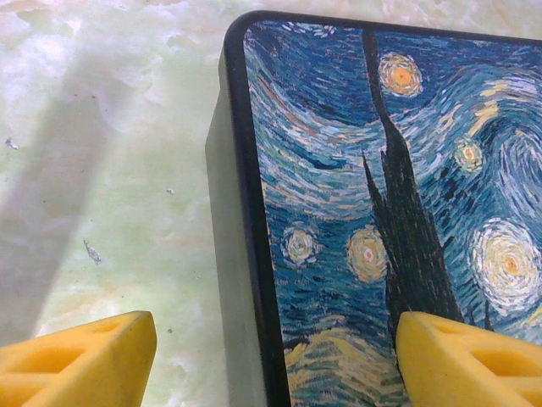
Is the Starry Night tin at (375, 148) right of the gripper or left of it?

right

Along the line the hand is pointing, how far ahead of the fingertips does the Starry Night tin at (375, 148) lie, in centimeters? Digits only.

3.1

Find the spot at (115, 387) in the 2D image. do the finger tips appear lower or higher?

higher

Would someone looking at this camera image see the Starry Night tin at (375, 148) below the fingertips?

no

